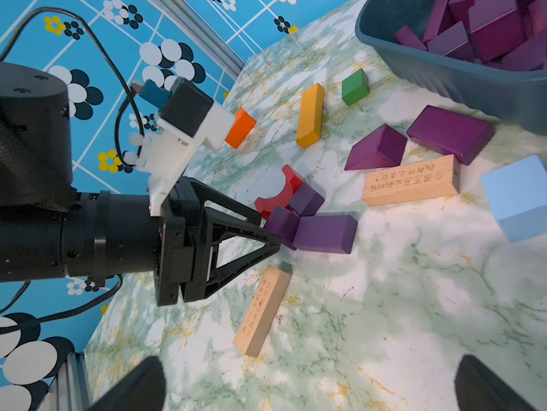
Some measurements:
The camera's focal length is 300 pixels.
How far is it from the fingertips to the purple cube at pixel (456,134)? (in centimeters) 19.5 cm.
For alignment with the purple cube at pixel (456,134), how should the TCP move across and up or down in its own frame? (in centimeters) 11.2 cm right and 2.9 cm up.
